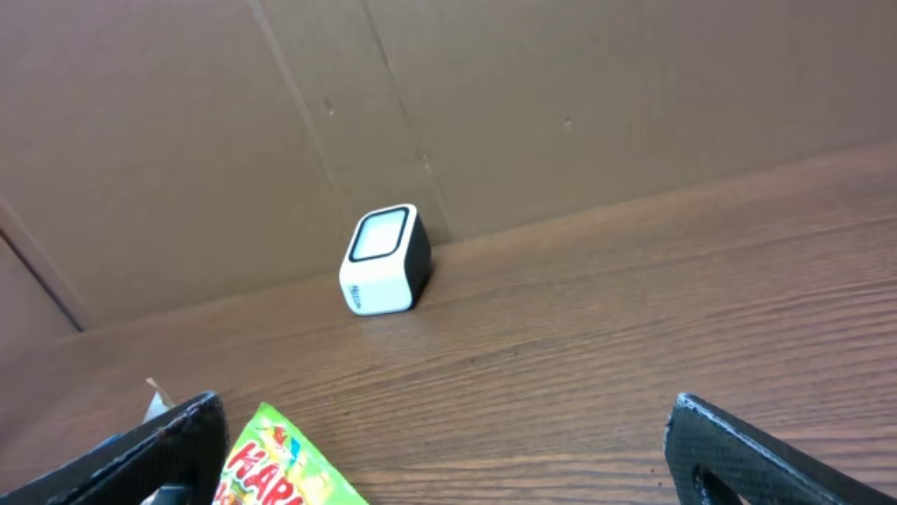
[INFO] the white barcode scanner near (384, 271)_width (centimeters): 11.0
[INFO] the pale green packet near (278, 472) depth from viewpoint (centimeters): 31.8
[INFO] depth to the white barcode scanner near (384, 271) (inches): 20.3
